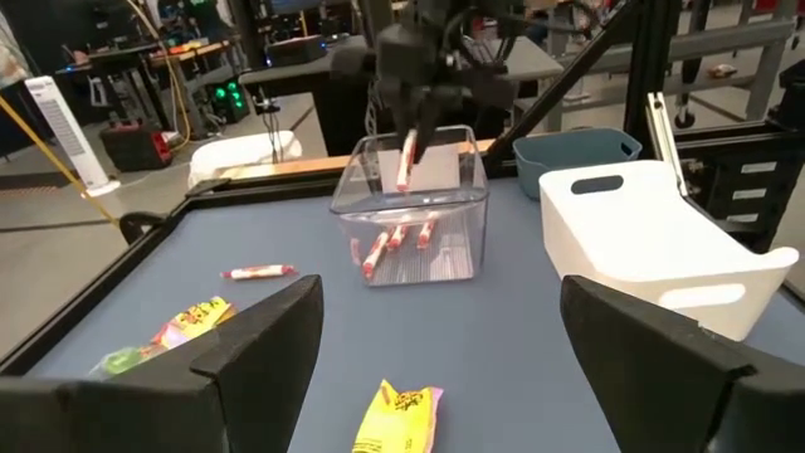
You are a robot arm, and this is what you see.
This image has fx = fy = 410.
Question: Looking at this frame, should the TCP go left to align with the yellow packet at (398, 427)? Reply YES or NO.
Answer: YES.

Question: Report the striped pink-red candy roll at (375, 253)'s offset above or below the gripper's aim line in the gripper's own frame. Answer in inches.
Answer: 4.2 inches down.

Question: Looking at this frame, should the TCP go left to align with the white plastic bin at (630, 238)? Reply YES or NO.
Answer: NO.

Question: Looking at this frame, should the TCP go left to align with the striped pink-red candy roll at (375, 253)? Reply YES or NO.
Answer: YES.

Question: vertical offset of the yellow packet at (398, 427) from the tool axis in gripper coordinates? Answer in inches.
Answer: 6.4 inches down.

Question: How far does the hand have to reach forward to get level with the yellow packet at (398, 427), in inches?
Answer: 4.5 inches.

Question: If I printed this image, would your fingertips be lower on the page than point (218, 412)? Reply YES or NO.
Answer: NO.

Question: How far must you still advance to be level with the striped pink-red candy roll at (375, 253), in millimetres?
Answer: 282 millimetres.

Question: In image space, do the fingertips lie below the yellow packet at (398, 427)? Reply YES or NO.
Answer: NO.

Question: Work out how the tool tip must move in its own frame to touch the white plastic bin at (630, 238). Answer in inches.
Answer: 9.4 inches right, 4.2 inches down and 12.8 inches forward.

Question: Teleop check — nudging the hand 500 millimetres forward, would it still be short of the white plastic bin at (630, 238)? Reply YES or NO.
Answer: NO.

